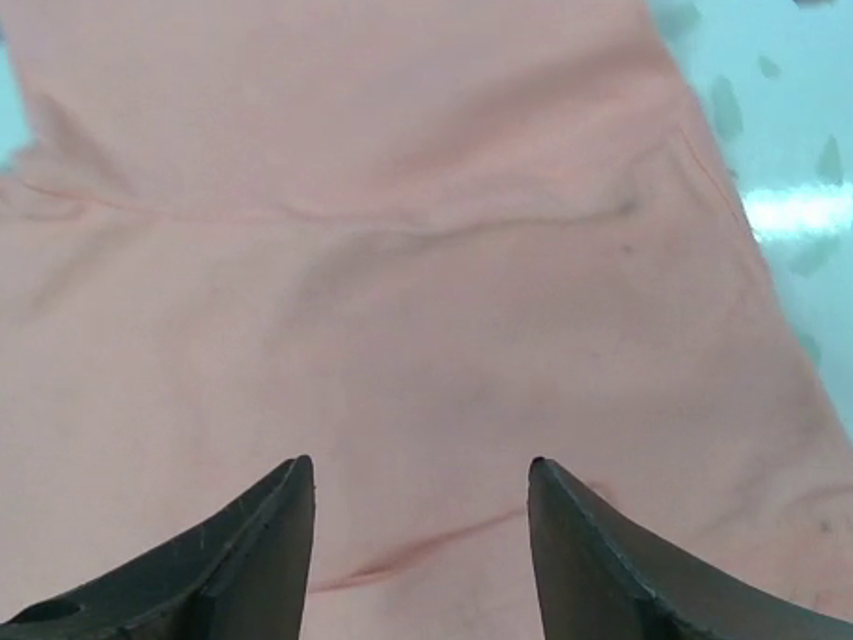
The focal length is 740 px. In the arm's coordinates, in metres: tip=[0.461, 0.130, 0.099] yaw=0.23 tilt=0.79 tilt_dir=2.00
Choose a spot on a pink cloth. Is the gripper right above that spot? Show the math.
Pink cloth: at (370, 200)
Going straight down, the gripper lands at: (477, 415)
Offset right in the picture ≈ -0.033 m
Offset up in the picture ≈ 0.068 m
Picture right, in the arm's axes = (cos(yaw), sin(yaw)) = (cos(0.23), sin(0.23)) = (0.974, 0.228)
Picture up, in the arm's axes = (-sin(yaw), cos(yaw)) = (-0.228, 0.974)
Move = offset right × picture right + offset up × picture up = -0.033 × (0.974, 0.228) + 0.068 × (-0.228, 0.974) = (-0.048, 0.059) m
Goal = tip + move = (0.461, 0.130) + (-0.048, 0.059) = (0.413, 0.189) m
Length of the move = √((-0.048)² + 0.059²) = 0.076 m
Lined up (within 0.02 m)? 0.076 ≥ 0.02, so no
